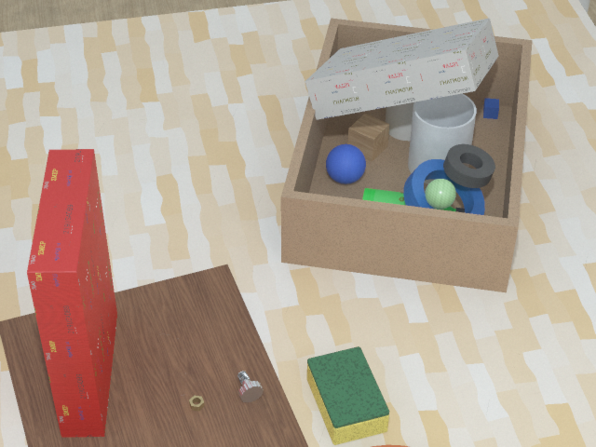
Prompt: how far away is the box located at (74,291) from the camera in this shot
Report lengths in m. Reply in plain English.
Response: The box located at (74,291) lies at roughly 1.28 meters from the camera.

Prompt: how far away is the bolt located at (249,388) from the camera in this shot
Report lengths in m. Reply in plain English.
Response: The bolt located at (249,388) lies at roughly 1.47 meters from the camera.

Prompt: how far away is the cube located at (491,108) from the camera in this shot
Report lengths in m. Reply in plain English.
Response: The cube located at (491,108) lies at roughly 1.86 meters from the camera.

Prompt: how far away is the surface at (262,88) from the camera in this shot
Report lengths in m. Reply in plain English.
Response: The surface at (262,88) lies at roughly 1.93 meters from the camera.

